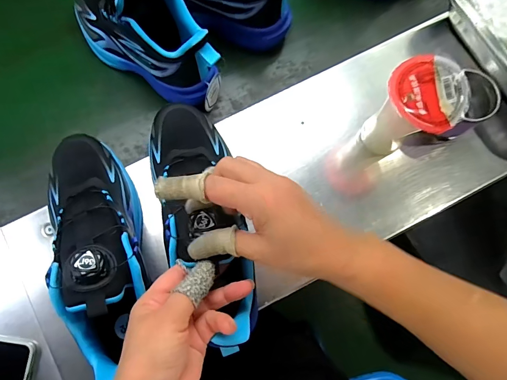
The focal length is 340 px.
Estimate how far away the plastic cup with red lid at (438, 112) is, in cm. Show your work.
Edges: (358, 134), (501, 97)
Actual size ≈ 16.8 cm
Size in the image = sqrt((501 - 358)^2 + (134 - 97)^2) = 148 px
Distance = focal length * actual size / size in the image = 340 * 16.8 / 148 = 38.6 cm
